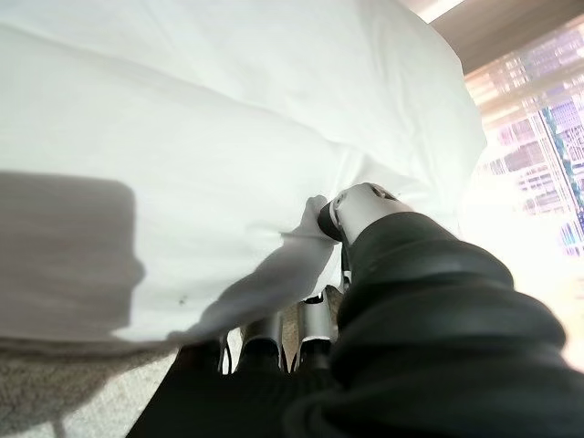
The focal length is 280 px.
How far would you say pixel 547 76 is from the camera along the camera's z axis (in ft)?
6.16

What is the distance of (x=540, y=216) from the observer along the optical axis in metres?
1.97

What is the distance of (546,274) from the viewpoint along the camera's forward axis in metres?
1.96

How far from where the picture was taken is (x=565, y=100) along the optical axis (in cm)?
182.6

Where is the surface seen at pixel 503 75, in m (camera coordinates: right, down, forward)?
(1.564, -1.070, 2.052)

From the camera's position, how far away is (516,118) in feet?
6.62

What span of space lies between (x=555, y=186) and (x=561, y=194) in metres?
0.07

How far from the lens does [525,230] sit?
2.04m

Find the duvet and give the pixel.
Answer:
(182, 137)

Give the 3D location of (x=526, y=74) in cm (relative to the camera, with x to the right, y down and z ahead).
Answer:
(165.4, -102.6, 195.1)

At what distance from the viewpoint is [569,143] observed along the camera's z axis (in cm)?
182.7

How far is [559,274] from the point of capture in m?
1.90
